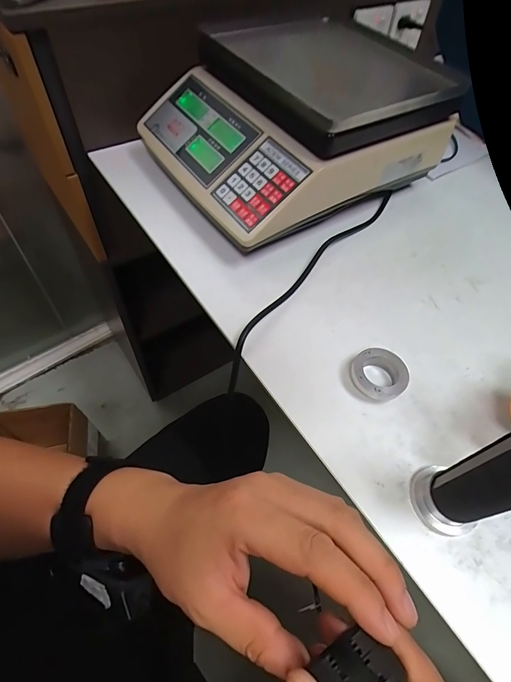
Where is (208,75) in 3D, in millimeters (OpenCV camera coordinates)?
(-62, -352, 495)

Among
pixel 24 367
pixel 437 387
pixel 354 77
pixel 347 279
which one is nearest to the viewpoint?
pixel 437 387

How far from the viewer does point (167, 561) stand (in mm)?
202

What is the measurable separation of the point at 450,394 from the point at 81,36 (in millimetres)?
569

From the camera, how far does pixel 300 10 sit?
1.829 ft

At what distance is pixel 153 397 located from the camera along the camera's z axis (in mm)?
1097

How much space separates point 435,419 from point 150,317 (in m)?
0.665

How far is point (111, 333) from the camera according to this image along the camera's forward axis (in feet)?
4.056

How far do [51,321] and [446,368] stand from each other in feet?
3.547

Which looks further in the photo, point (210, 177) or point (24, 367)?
point (24, 367)

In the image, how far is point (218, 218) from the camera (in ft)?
1.360

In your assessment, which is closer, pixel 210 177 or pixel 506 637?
pixel 506 637

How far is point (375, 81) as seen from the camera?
68.7cm

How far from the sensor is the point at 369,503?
0.287 metres

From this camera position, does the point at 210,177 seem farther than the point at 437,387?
Yes

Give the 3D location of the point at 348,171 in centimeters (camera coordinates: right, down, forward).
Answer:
(9.8, -17.8, 39.4)

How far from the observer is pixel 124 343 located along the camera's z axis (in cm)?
122.0

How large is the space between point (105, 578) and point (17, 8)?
0.581 meters

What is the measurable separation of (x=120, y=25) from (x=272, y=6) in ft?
0.713

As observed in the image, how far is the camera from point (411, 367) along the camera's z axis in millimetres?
362

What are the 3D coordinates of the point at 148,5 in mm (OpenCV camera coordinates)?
(-134, -420, 469)

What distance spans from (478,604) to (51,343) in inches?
49.32

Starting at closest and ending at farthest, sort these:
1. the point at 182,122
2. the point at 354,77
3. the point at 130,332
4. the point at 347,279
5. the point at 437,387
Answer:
the point at 437,387 → the point at 347,279 → the point at 182,122 → the point at 354,77 → the point at 130,332
